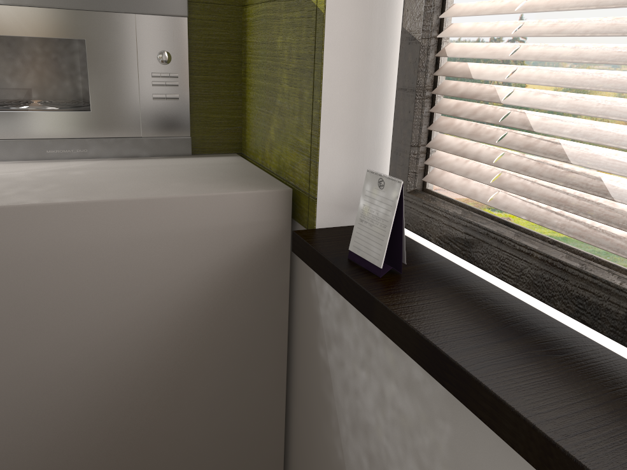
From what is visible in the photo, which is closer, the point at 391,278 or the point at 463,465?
the point at 463,465

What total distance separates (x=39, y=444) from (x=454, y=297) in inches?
37.7

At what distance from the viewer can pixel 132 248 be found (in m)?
1.19

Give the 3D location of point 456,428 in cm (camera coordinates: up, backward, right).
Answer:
(-28, -83, 21)

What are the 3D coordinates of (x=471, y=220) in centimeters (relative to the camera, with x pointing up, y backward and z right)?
(3, -99, 28)

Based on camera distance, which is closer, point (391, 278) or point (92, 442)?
point (391, 278)

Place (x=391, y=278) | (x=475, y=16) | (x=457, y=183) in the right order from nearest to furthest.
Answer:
1. (x=391, y=278)
2. (x=457, y=183)
3. (x=475, y=16)

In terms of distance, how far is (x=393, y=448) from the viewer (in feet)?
3.30

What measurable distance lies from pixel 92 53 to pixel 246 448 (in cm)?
109

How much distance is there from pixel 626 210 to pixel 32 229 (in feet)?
3.38

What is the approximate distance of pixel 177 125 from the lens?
1.59 meters

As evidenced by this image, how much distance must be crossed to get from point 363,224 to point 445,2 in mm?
456

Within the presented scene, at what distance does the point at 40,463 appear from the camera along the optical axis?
1.25m

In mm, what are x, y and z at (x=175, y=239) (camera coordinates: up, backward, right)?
(-10, -1221, -298)

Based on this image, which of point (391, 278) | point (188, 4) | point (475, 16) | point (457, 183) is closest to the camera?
point (391, 278)

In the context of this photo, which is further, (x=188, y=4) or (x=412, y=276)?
(x=188, y=4)

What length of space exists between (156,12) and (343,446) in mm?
1171

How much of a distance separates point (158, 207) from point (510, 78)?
2.38 feet

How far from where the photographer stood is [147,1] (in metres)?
1.46

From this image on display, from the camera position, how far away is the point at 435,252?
112 cm

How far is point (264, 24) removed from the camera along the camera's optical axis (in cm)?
142

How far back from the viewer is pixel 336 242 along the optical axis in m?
1.16

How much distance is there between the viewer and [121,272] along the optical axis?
3.92ft
